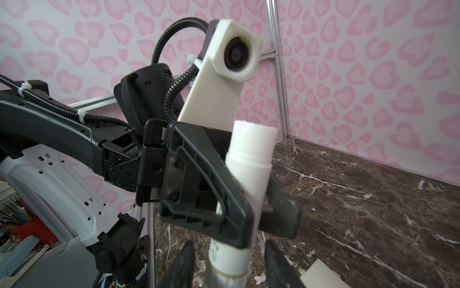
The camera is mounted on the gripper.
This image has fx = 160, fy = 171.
Which side of the envelope located at column 321, row 274 would I tap, right or left as seen in the image, to move it closer to the white cylindrical stick located at column 251, row 154?

right

Numbering them 1 and 2 from the left in this photo, which gets number 1, the envelope located at column 321, row 274 or the white cylindrical stick located at column 251, row 154?

the white cylindrical stick

If the arm drove the camera straight at either of the envelope located at column 321, row 274 or the white cylindrical stick located at column 251, row 154 at the same speed, which would leave less time to stop before impact?

the white cylindrical stick

Towing the white cylindrical stick located at column 251, row 154 and the envelope located at column 321, row 274 away from the lens together, is the white cylindrical stick located at column 251, row 154 the trailing one?

yes

